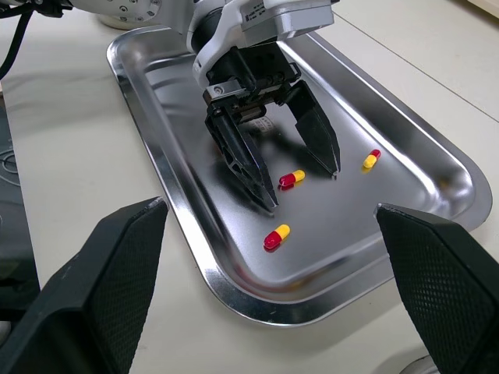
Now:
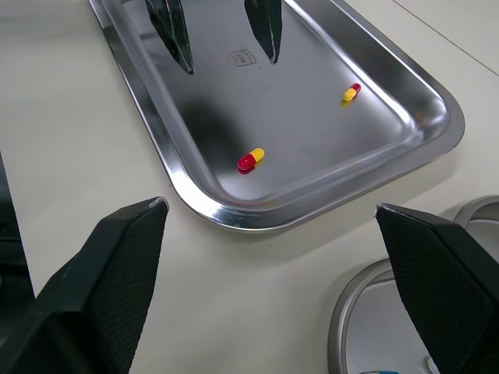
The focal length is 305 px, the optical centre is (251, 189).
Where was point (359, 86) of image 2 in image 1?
[378, 152]
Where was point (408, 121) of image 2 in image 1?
[433, 189]
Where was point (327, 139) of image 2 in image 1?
[352, 211]
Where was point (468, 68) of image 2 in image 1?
[486, 127]
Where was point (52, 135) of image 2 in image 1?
[79, 213]
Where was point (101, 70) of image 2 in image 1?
[126, 142]
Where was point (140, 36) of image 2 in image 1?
[163, 106]
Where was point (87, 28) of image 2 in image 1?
[113, 99]
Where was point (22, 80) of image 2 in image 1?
[51, 155]
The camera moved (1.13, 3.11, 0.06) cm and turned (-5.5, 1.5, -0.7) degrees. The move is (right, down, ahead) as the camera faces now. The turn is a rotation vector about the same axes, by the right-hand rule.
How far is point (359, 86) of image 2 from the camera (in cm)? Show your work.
Match in image 1: (378, 152)
Lens distortion: small
With the camera's turn undone = (378, 152) rotated by (5.5, -1.5, 0.7) degrees = (371, 124)
Shift in y = 124 - 86 = 38 px
Pixels from centre = 124 - 189 = -65 px
Depth = (focal length * move down - pixels from centre * move ahead) / shift = (305 * 3.11 - (-65) * 0.06) / 38 = (948.55 - (-3.9)) / 38 = 952.45 / 38 = 25.1 cm
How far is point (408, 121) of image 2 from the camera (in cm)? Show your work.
Match in image 1: (433, 189)
Lens distortion: small
With the camera's turn undone = (433, 189) rotated by (5.5, -1.5, 0.7) degrees = (423, 162)
Shift in y = 162 - 121 = 41 px
Pixels from centre = 162 - 189 = -27 px
Depth = (focal length * move down - pixels from centre * move ahead) / shift = (305 * 3.11 - (-27) * 0.06) / 41 = (948.55 - (-1.62)) / 41 = 950.17 / 41 = 23.2 cm
